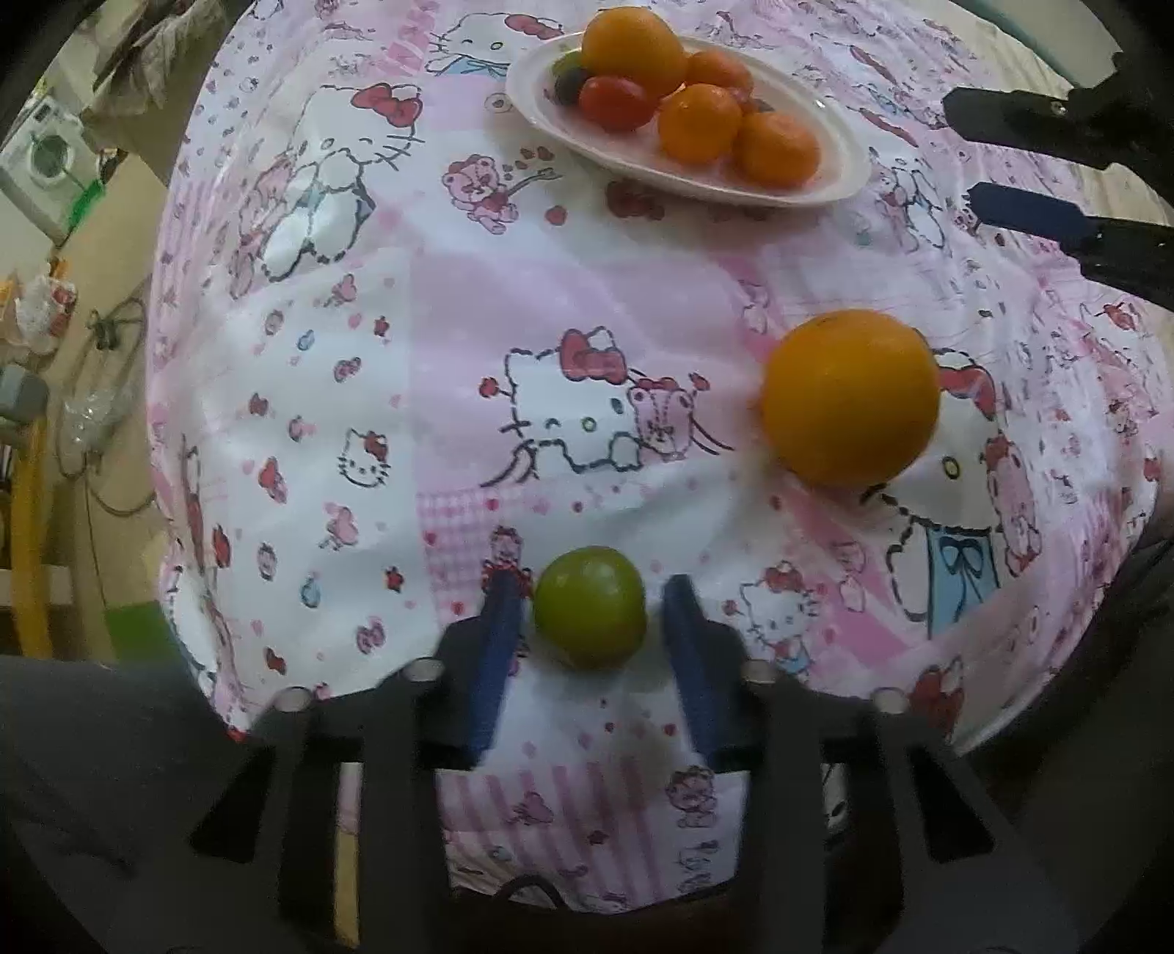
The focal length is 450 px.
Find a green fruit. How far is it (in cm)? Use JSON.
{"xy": [588, 597], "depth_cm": 10.5}
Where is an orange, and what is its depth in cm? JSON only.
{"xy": [850, 389], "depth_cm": 10.7}
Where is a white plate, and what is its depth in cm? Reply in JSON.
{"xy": [633, 153], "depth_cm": 18.1}
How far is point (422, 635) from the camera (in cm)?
11.7
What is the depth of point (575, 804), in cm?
10.5
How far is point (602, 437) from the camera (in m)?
0.14
